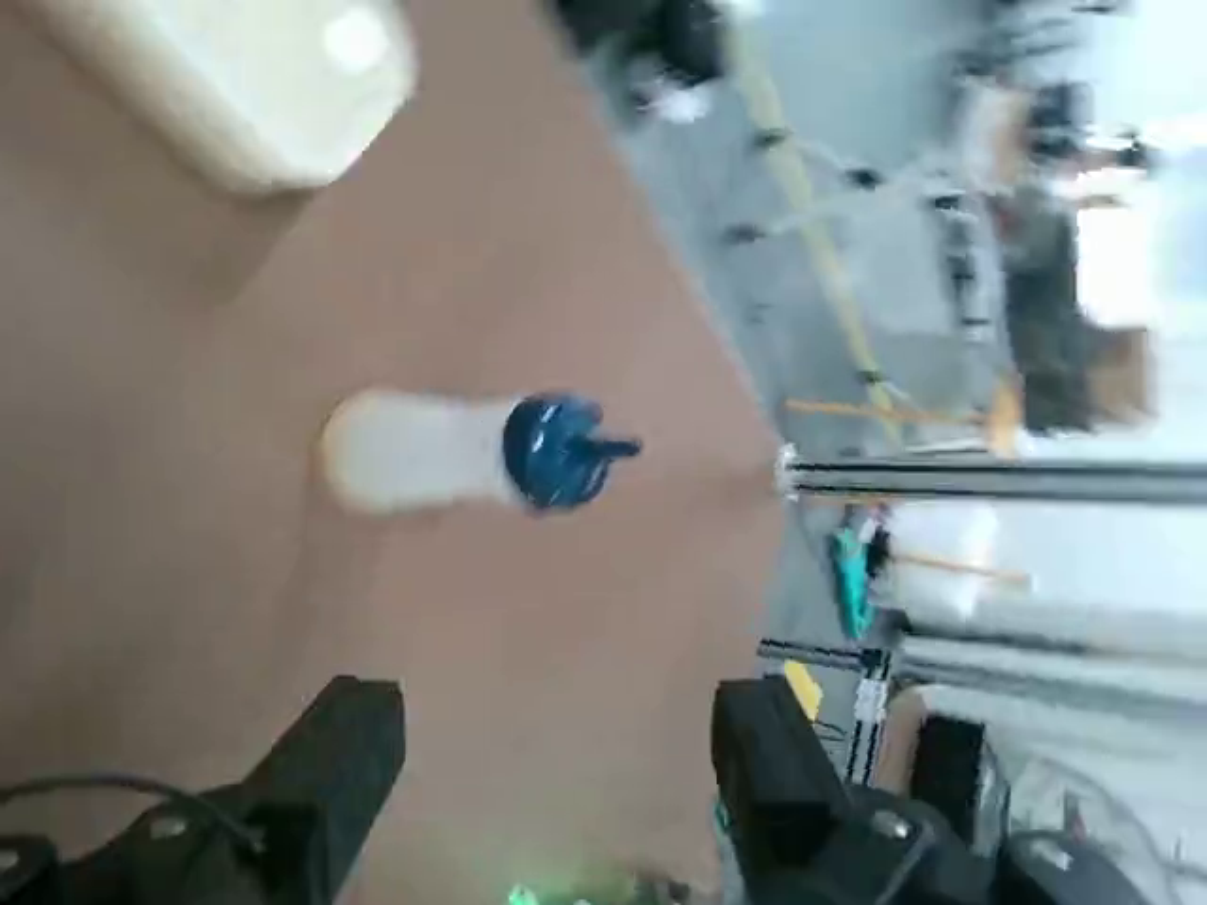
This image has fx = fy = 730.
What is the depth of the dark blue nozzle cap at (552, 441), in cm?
36.8
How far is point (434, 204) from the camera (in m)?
0.50
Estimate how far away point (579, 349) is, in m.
0.62
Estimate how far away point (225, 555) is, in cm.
38.1
